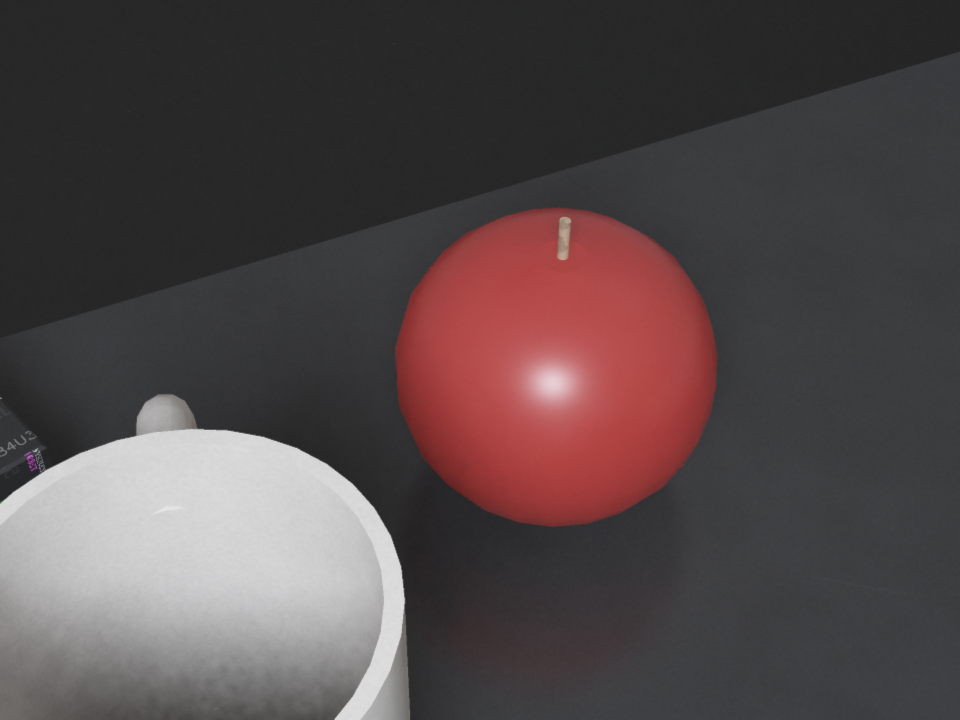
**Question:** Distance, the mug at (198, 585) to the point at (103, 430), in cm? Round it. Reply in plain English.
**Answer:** roughly 12 centimeters

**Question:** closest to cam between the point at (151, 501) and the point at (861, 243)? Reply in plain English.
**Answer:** The point at (151, 501) is closest.

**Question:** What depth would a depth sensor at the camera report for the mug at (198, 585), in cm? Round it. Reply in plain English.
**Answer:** Roughly 26 centimeters from the viewpoint.

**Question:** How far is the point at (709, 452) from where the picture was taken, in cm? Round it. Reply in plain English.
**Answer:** About 37 centimeters from the camera.

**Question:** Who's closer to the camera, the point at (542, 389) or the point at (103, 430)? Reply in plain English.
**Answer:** The closer one is the point at (542, 389).

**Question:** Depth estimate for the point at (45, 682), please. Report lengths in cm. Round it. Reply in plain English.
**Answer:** Estimated at 25 centimeters.

